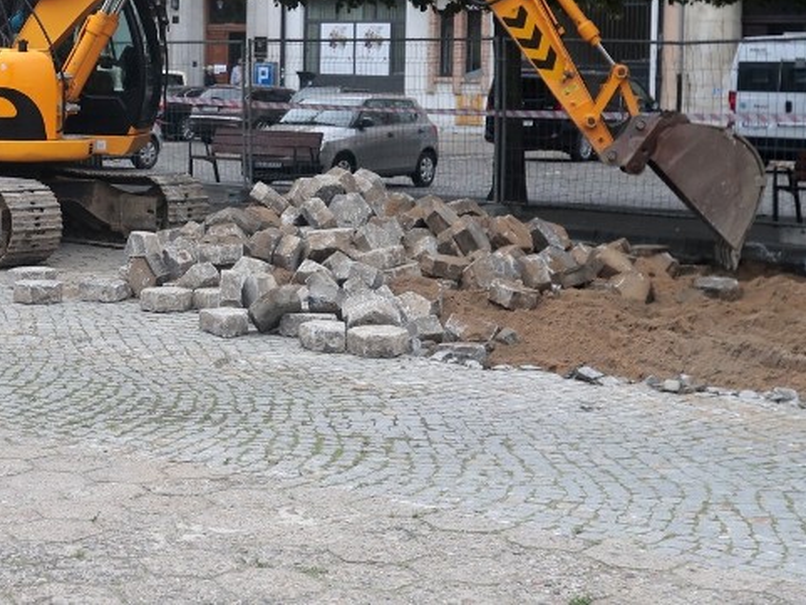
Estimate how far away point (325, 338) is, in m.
9.664
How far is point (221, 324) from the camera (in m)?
10.156
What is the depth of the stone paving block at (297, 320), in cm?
1014.1
